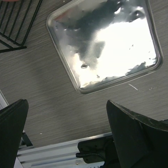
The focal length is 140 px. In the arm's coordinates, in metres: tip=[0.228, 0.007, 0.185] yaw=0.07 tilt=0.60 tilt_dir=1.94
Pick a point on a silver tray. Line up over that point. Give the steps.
Silver tray: pixel (108, 45)
Going straight down, the gripper lands at: (82, 70)
Error right in the image ≈ 0.051 m
Error up in the image ≈ 0.055 m
Image right, in the arm's axes = (cos(yaw), sin(yaw)) = (cos(0.07), sin(0.07)) = (0.998, 0.070)
Image up, in the arm's axes = (-sin(yaw), cos(yaw)) = (-0.070, 0.998)
Move = error right × image right + error up × image up = 0.051 × (0.998, 0.070) + 0.055 × (-0.070, 0.998) = (0.047, 0.058) m
Goal = tip + move = (0.228, 0.007) + (0.047, 0.058) = (0.275, 0.065) m
Length of the move = √(0.047² + 0.058²) = 0.075 m
Lined up before the move (within 0.02 m)? 0.075 ≥ 0.02, so no
